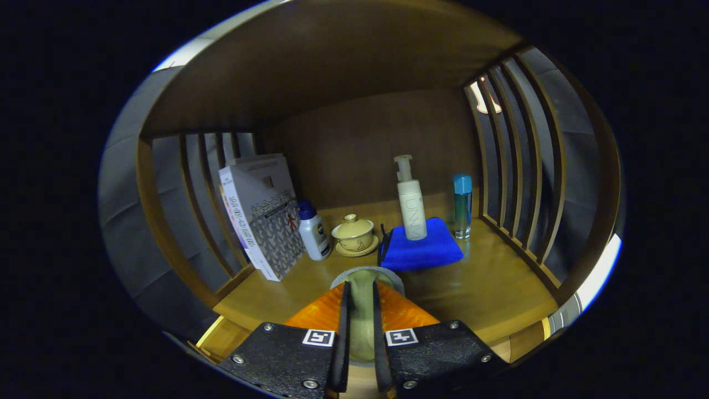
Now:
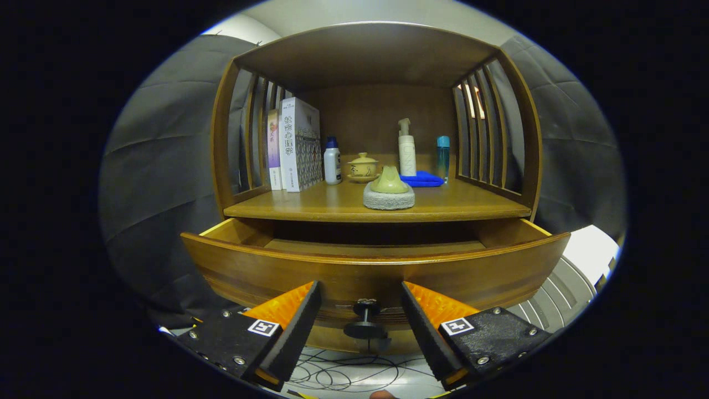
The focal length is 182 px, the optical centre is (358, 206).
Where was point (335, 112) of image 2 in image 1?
[309, 151]
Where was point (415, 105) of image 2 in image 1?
[416, 123]
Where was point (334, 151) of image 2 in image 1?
[311, 222]
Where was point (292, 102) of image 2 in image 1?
[228, 175]
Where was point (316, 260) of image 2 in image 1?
out of view
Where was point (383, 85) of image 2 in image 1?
[364, 99]
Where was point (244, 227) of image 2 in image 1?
hidden
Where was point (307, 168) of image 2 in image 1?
[283, 249]
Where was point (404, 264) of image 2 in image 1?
out of view
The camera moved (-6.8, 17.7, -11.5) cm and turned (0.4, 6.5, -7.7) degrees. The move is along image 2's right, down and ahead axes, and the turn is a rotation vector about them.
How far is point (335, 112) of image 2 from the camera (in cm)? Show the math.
Match in image 1: (309, 151)
Lens distortion: too large to triangulate
Depth by eye: about 49.9 cm
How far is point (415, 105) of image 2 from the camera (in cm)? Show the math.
Match in image 1: (416, 123)
Lens distortion: too large to triangulate
Depth by eye: about 46.5 cm
